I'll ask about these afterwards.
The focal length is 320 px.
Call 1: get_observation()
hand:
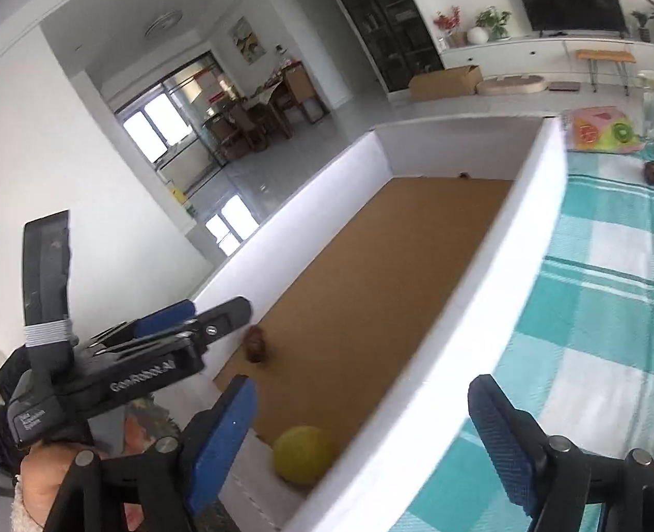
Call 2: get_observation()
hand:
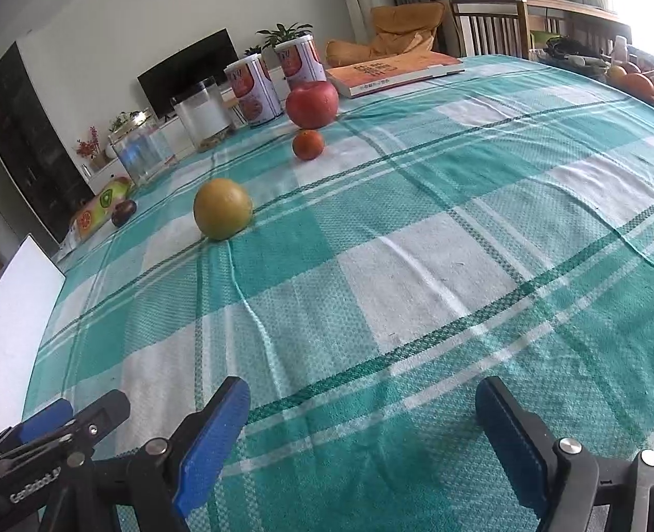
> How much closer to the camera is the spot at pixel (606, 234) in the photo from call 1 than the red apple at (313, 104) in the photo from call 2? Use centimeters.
11.9cm.
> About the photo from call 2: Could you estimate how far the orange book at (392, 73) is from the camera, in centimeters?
42.4cm.
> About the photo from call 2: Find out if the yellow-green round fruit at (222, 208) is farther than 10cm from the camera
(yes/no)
Yes.
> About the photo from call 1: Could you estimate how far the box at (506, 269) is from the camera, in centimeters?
17.8cm.
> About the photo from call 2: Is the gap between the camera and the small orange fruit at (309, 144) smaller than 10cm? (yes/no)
No.
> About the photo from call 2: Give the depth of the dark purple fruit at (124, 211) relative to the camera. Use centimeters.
40.5cm.
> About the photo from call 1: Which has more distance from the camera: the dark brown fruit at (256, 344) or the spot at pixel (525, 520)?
The dark brown fruit at (256, 344).
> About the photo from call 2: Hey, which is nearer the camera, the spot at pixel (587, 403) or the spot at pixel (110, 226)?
The spot at pixel (587, 403).
